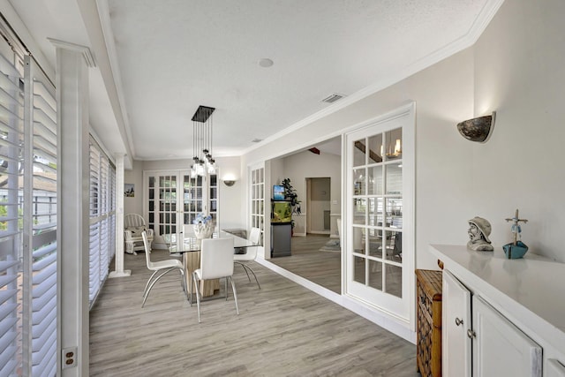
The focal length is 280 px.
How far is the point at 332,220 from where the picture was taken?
396 inches

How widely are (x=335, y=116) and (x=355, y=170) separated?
775 millimetres

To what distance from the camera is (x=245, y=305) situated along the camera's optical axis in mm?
3541

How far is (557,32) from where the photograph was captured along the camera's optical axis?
1228 mm

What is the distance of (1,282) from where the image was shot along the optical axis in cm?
104

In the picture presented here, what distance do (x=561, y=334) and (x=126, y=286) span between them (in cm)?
498

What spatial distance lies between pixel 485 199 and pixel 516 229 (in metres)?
0.66

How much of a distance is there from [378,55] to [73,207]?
2.40m

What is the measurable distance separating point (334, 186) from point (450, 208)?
26.1ft

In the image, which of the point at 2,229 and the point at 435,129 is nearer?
the point at 2,229

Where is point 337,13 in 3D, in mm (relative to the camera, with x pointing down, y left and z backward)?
(-1120, -354, -1803)

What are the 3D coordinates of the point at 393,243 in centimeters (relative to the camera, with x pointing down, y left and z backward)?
(55, -112, -285)

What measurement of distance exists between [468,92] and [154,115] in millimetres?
3674

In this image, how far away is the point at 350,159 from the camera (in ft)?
11.2

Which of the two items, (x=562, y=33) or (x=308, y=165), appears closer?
(x=562, y=33)

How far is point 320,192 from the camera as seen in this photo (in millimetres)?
11172

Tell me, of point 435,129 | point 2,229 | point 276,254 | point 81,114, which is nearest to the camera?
point 2,229

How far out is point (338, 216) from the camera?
993 centimetres

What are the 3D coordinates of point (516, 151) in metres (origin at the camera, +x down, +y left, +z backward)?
(-0.20, -1.29, -1.55)

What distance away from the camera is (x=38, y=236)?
1.40m

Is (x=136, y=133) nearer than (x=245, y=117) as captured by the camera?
No

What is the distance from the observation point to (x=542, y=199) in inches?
52.2

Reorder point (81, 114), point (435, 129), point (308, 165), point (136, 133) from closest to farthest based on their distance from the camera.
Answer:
point (81, 114)
point (435, 129)
point (136, 133)
point (308, 165)
